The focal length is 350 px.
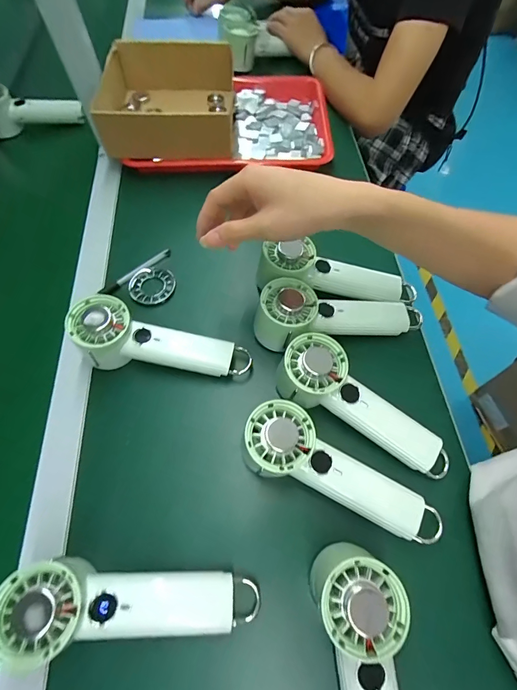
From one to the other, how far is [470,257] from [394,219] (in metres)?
0.09

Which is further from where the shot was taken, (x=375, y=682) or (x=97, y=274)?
(x=97, y=274)

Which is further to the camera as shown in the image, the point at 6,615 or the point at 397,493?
the point at 397,493

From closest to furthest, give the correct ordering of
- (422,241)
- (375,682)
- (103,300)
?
(375,682), (422,241), (103,300)

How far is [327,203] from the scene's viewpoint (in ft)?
0.97

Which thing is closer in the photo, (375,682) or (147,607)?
(375,682)

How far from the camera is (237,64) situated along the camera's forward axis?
0.70 metres

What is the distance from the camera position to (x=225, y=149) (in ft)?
1.79

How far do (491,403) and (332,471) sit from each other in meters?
0.95

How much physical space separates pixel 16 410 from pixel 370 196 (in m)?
0.50

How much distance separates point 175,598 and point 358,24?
0.98m

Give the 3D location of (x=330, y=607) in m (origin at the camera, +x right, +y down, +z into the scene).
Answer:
(0.055, 0.197, 0.267)

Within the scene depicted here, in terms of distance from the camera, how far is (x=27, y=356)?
0.52m

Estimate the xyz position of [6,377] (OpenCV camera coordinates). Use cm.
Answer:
(-34.4, 4.4, 48.4)

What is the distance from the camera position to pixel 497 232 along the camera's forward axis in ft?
1.07

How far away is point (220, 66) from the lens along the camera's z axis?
24.23 inches

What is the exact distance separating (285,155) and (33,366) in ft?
1.65

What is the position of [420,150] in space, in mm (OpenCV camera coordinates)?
(379, -454, 827)

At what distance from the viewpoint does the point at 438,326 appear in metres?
1.24

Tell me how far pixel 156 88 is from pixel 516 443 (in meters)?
1.19

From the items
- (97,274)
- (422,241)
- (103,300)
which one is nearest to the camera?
(422,241)

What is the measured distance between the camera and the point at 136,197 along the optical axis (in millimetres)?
548

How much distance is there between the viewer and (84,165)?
0.69 metres
